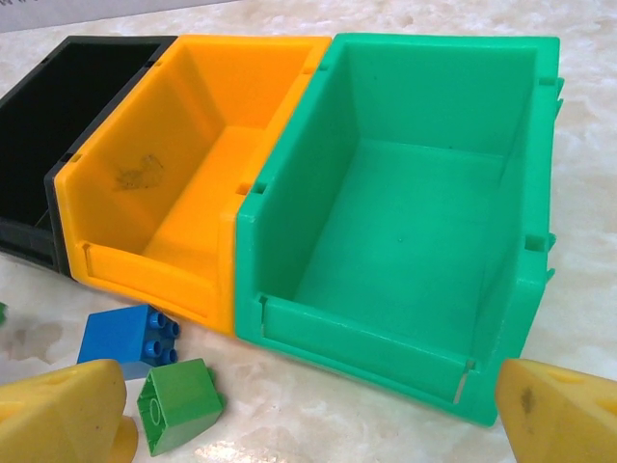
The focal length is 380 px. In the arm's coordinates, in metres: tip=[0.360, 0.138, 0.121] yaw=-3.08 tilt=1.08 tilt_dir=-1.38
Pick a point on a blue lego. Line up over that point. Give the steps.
Blue lego: pixel (121, 338)
Where the gripper would land: (364, 437)
Offset right in the picture: about -0.123 m
Offset up in the picture: about 0.048 m
Picture right, in the arm's axes = (cos(yaw), sin(yaw)) = (cos(-3.08), sin(-3.08)) = (-0.998, -0.062)
Picture up, in the arm's axes = (-sin(yaw), cos(yaw)) = (0.062, -0.998)
Move = offset right * picture right + offset up * picture up = -0.123 * (-0.998, -0.062) + 0.048 * (0.062, -0.998) = (0.126, -0.040) m
New position = tip + move = (0.360, 0.138) + (0.126, -0.040) = (0.486, 0.098) m
Length of the move = sqrt(0.126^2 + (-0.040)^2) = 0.132 m
Lined up before the move (within 0.02 m)? 0.132 >= 0.02, so no
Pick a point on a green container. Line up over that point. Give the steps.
Green container: pixel (424, 193)
Where the gripper would land: (364, 437)
Offset right in the picture: about 0.053 m
Offset up in the picture: about 0.138 m
Picture right, in the arm's axes = (cos(yaw), sin(yaw)) = (cos(-3.08), sin(-3.08)) = (-0.998, -0.062)
Picture up, in the arm's axes = (-sin(yaw), cos(yaw)) = (0.062, -0.998)
Move = offset right * picture right + offset up * picture up = 0.053 * (-0.998, -0.062) + 0.138 * (0.062, -0.998) = (-0.044, -0.141) m
New position = tip + move = (0.360, 0.138) + (-0.044, -0.141) = (0.316, -0.003) m
Length of the move = sqrt((-0.044)^2 + (-0.141)^2) = 0.148 m
Lined up before the move (within 0.02 m)? 0.148 >= 0.02, so no
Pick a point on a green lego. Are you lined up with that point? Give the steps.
Green lego: pixel (178, 404)
Where the gripper would land: (364, 437)
Offset right in the picture: about -0.085 m
Offset up in the picture: about 0.013 m
Picture right, in the arm's axes = (cos(yaw), sin(yaw)) = (cos(-3.08), sin(-3.08)) = (-0.998, -0.062)
Picture up, in the arm's axes = (-sin(yaw), cos(yaw)) = (0.062, -0.998)
Move = offset right * picture right + offset up * picture up = -0.085 * (-0.998, -0.062) + 0.013 * (0.062, -0.998) = (0.086, -0.008) m
New position = tip + move = (0.360, 0.138) + (0.086, -0.008) = (0.446, 0.130) m
Length of the move = sqrt(0.086^2 + (-0.008)^2) = 0.086 m
Lined up (within 0.02 m)? 0.086 >= 0.02, so no
